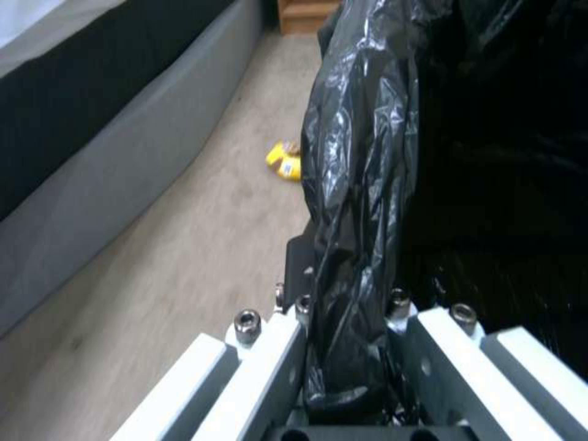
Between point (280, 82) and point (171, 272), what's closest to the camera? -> Point (171, 272) is closer to the camera.
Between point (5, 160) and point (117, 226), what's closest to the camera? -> Point (5, 160) is closer to the camera.
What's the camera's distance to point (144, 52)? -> Point (144, 52) sits about 634 millimetres away.
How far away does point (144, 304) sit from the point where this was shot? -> The depth is 558 millimetres.
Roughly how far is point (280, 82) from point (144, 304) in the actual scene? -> Best guess: 705 millimetres.
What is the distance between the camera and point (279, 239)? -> It's roughly 612 millimetres from the lens.
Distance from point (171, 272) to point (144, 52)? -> My estimate is 359 millimetres.
